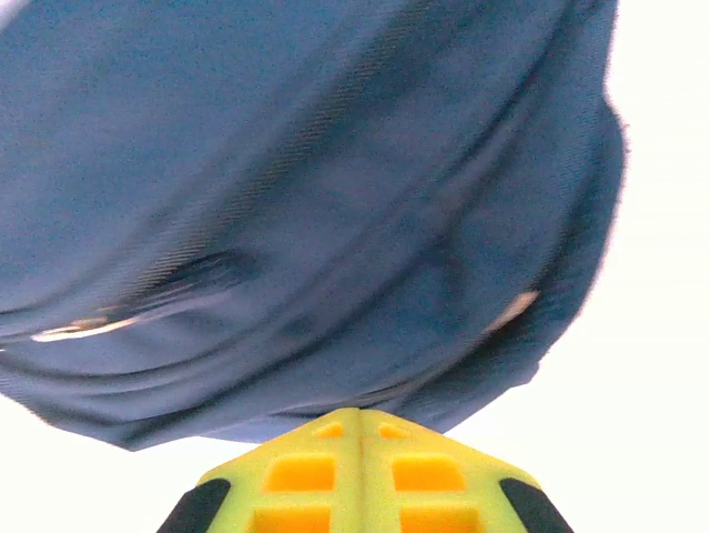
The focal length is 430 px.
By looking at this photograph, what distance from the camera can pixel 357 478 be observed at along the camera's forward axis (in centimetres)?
6.4

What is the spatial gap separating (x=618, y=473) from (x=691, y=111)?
0.180 metres

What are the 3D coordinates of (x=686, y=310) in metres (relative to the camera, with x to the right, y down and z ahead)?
(0.157, 0.021, 0.204)

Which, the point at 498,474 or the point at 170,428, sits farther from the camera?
the point at 170,428

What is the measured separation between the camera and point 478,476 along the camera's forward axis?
0.064 metres

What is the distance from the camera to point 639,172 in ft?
0.693

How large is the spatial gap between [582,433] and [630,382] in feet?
0.108

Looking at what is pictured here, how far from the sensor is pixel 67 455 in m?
0.189

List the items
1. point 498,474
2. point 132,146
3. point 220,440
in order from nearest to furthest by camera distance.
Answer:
point 498,474, point 132,146, point 220,440

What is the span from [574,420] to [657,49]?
0.190m

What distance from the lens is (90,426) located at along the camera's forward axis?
0.541 feet

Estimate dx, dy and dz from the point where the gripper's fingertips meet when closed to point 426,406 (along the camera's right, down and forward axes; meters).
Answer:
(0.029, 0.024, 0.090)

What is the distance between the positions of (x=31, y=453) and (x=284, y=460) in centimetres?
18.3

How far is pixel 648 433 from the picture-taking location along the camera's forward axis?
0.198 m

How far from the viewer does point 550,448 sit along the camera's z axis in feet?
0.642

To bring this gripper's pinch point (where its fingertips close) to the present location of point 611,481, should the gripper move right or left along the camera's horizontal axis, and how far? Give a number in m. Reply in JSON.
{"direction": "right", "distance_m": 0.115}

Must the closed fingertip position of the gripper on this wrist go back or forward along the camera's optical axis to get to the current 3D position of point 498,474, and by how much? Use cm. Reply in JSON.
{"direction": "back", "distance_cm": 2.9}

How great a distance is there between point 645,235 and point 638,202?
17mm

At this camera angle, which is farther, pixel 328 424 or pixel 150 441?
pixel 150 441

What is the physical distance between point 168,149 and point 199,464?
13.9cm

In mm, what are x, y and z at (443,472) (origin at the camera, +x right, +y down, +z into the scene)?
(14, 34, 71)

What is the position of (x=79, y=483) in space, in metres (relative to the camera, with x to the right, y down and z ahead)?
(-0.121, 0.095, 0.188)

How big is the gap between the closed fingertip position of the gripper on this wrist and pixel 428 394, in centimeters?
9.7

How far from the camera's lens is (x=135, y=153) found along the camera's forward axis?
12.4 centimetres

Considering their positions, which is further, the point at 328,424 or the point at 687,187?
the point at 687,187

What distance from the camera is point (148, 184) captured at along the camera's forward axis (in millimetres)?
125

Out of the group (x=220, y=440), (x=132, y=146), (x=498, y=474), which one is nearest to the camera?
(x=498, y=474)
